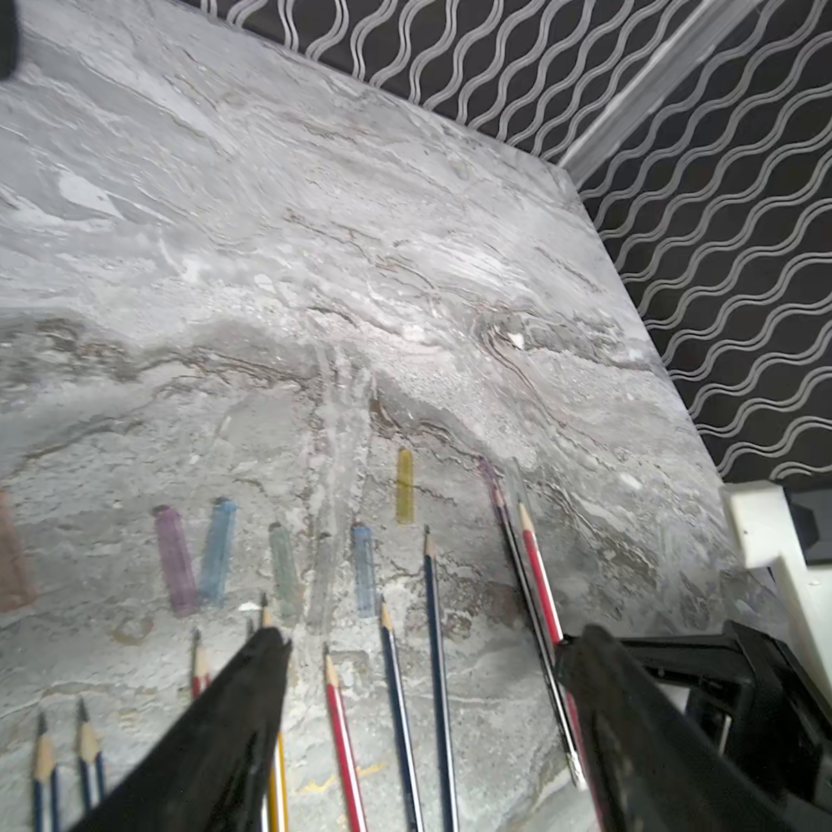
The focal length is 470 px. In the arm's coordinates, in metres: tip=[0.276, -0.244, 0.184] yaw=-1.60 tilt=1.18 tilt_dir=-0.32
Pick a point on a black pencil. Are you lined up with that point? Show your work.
Black pencil: pixel (432, 587)
Spot straight below the gripper: (220, 703)
Offset right in the image ~ 0.109 m
Offset up in the image ~ 0.060 m
Image right, in the arm's axes = (cos(yaw), sin(yaw)) = (cos(-1.60), sin(-1.60)) = (-0.029, -1.000)
Image up, in the arm's axes = (-sin(yaw), cos(yaw)) = (1.000, -0.029)
Move = offset right * image right + offset up * image up = 0.109 * (-0.029, -1.000) + 0.060 * (1.000, -0.029) = (0.057, -0.111) m
Goal = tip + move = (0.276, -0.244) + (0.057, -0.111) = (0.333, -0.355) m
Length of the move = sqrt(0.057**2 + (-0.111)**2) = 0.125 m
Lined up (within 0.02 m)? 0.125 >= 0.02, so no
